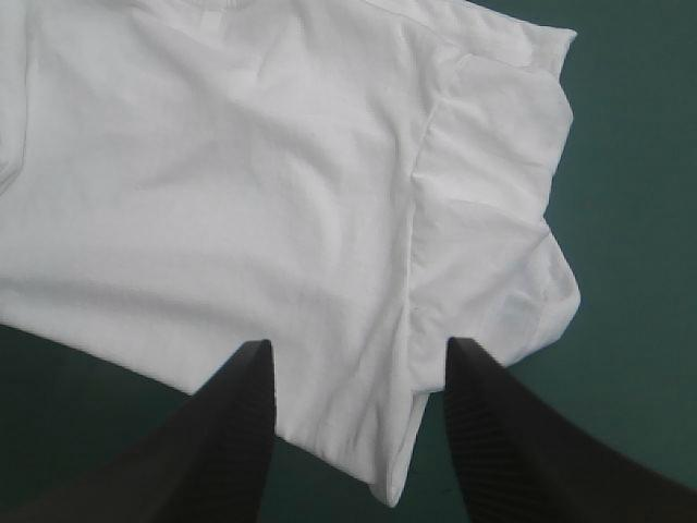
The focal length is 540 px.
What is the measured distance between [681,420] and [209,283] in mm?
281

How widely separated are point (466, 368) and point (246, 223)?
0.838 feet

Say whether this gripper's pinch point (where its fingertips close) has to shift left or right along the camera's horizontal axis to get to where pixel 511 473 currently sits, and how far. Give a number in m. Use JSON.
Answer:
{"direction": "right", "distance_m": 0.022}

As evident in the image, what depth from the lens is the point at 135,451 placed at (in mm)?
78

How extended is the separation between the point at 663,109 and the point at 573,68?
0.057 metres

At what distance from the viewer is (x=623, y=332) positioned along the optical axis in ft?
1.000

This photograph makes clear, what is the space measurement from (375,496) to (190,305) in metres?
0.158

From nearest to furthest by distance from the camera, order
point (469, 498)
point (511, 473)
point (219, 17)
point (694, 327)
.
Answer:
point (511, 473) → point (469, 498) → point (694, 327) → point (219, 17)

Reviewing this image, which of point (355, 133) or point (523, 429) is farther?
point (355, 133)

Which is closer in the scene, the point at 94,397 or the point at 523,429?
the point at 523,429

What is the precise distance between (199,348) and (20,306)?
12.1 centimetres

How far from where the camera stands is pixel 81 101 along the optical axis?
37.0 centimetres

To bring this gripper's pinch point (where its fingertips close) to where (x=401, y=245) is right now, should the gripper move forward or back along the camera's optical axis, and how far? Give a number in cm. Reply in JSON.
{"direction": "forward", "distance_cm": 18.5}

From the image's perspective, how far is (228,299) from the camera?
0.340 meters

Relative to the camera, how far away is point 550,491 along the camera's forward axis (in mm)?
64

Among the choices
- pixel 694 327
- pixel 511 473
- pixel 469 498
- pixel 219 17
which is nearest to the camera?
pixel 511 473

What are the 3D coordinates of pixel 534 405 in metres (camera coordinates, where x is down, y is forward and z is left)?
(0.028, 0.088, -0.030)

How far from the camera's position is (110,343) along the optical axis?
1.138ft

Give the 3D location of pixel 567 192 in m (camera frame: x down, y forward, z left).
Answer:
(-0.026, 0.323, -0.131)

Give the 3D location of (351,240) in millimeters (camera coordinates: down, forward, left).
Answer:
(2, 321, -2)

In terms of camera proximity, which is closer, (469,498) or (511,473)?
(511,473)

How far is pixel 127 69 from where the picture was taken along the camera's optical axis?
367 mm

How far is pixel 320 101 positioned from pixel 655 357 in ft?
0.817

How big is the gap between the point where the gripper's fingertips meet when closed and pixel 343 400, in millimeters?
199

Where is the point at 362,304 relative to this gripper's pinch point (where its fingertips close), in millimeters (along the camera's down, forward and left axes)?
(7, 189, -7)

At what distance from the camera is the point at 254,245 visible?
33.8 cm

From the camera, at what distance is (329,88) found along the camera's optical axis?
1.163 ft
